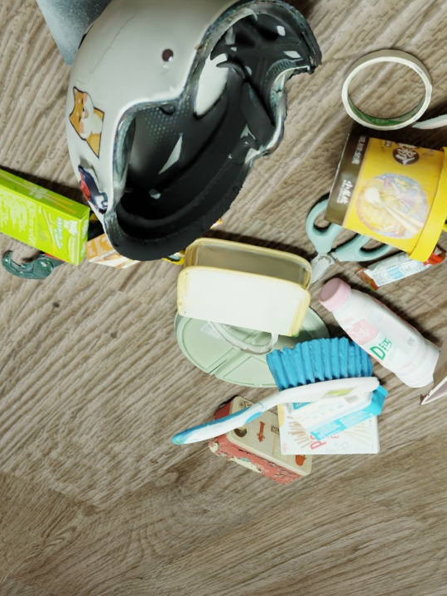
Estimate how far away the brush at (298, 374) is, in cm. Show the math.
Opposite edges: (172, 441), (384, 388)
Real span across the view ≈ 28.6 cm
Span in pixels = sqrt((384 - 172)^2 + (441 - 388)^2) = 219 px
Focal length ≈ 760 px
Distance from the camera = focal length * real span / span in pixels = 760 * 28.6 / 219 = 99.3 cm
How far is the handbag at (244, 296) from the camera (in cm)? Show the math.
Opposite edges: (176, 296), (310, 296)
Real span across the view ≈ 17.2 cm
Span in pixels = 310 - 176 = 134 px
Distance from the camera = focal length * real span / span in pixels = 760 * 17.2 / 134 = 97.6 cm
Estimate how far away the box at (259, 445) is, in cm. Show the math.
Opposite edges: (213, 417), (311, 463)
Real span across the view ≈ 18.1 cm
Span in pixels = sqrt((311 - 213)^2 + (463 - 417)^2) = 108 px
Distance from the camera = focal length * real span / span in pixels = 760 * 18.1 / 108 = 127.4 cm
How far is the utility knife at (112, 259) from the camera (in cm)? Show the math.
Opposite edges: (88, 227), (182, 264)
Real span across the view ≈ 12.9 cm
Span in pixels = sqrt((182 - 88)^2 + (264 - 227)^2) = 101 px
Distance from the camera = focal length * real span / span in pixels = 760 * 12.9 / 101 = 97.1 cm
